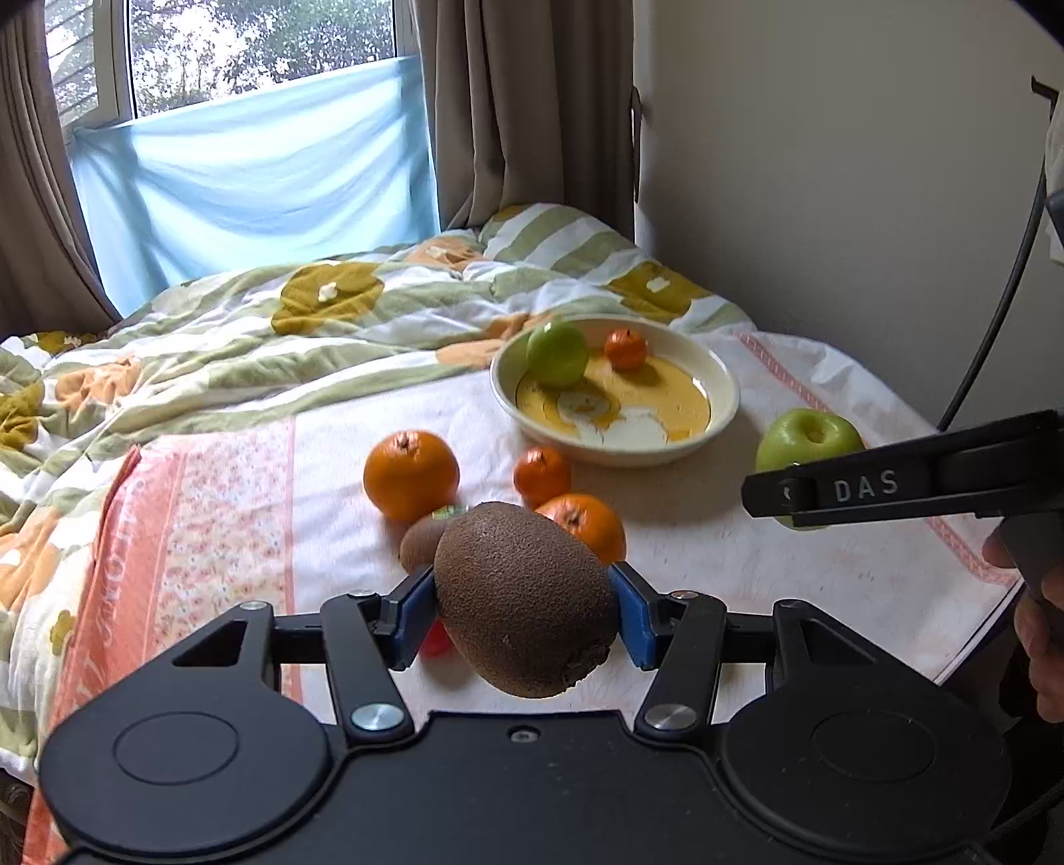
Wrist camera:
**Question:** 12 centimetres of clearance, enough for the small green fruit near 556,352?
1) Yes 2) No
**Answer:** 1)

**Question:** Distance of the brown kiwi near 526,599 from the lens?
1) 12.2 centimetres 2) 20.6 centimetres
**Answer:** 1)

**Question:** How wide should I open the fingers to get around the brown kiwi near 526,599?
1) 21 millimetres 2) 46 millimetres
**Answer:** 2)

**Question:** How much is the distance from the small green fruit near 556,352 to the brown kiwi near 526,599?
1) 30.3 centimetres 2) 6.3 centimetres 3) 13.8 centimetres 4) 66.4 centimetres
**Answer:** 1)

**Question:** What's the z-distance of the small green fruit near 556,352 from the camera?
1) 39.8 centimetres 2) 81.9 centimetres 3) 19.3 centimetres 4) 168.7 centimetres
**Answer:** 1)

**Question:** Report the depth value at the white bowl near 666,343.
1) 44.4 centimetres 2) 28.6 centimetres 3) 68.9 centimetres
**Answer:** 1)

